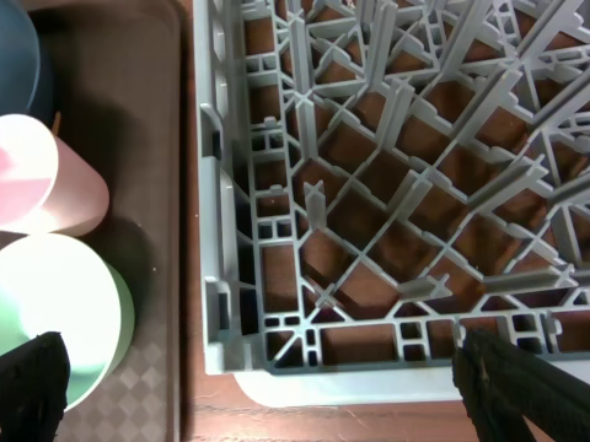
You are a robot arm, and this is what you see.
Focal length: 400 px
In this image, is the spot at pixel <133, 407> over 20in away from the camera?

no

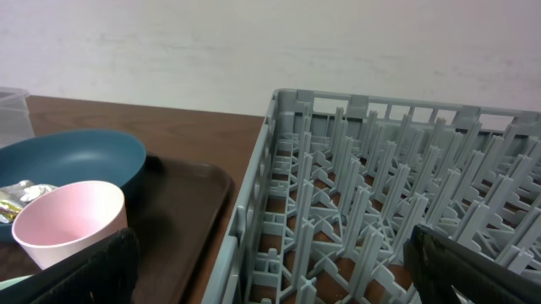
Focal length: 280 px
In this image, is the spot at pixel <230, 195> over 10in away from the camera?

yes

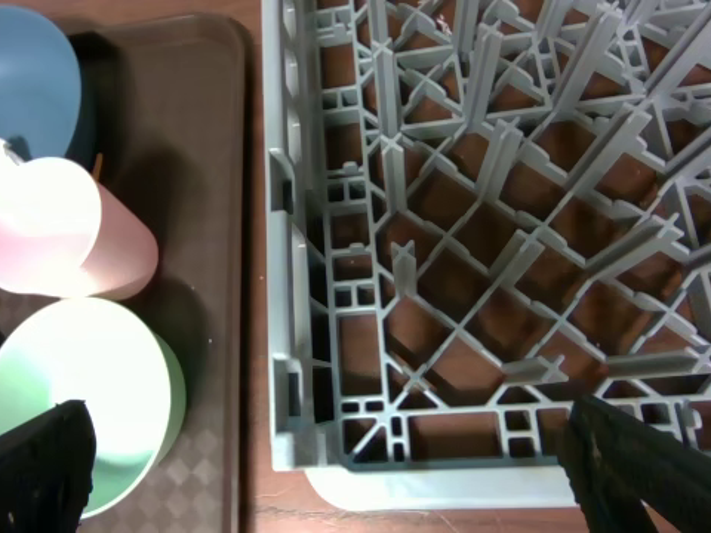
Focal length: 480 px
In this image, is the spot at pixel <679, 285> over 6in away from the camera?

yes

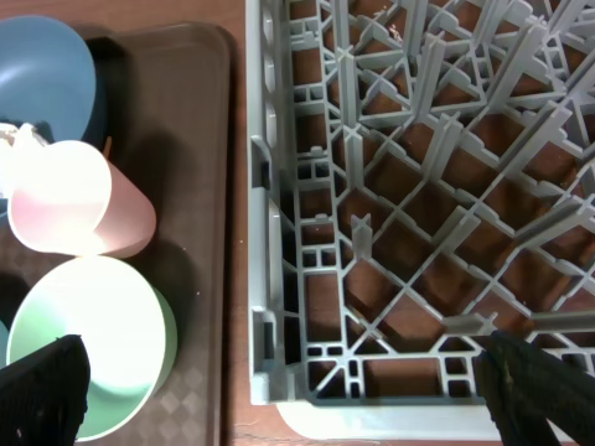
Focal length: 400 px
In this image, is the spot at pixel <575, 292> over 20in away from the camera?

no

